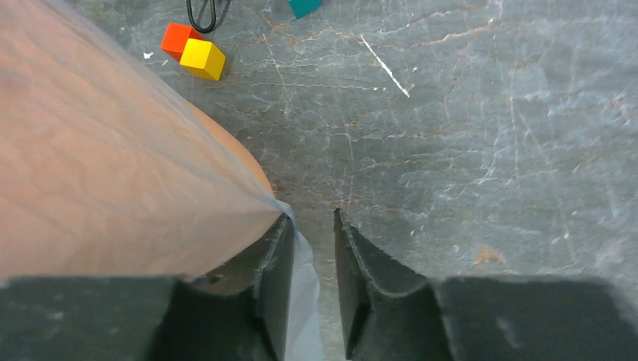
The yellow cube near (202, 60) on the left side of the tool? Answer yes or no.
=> yes
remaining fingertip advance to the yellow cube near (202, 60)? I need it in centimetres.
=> about 17.3 cm
